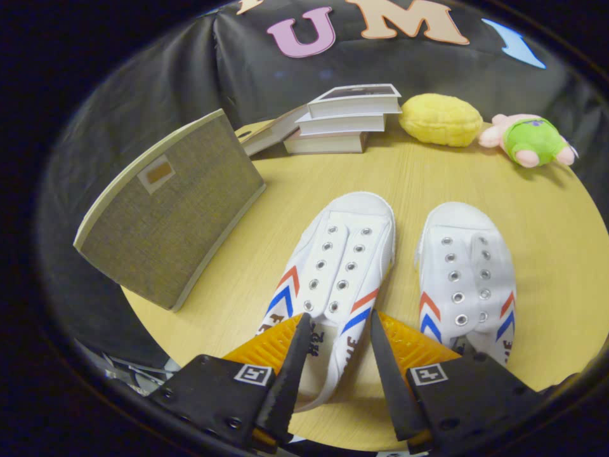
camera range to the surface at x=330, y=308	14.2 cm.
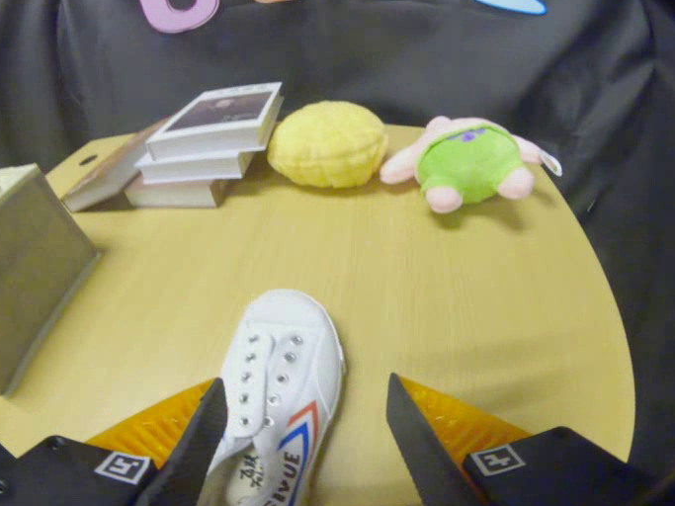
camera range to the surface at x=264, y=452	16.3 cm.
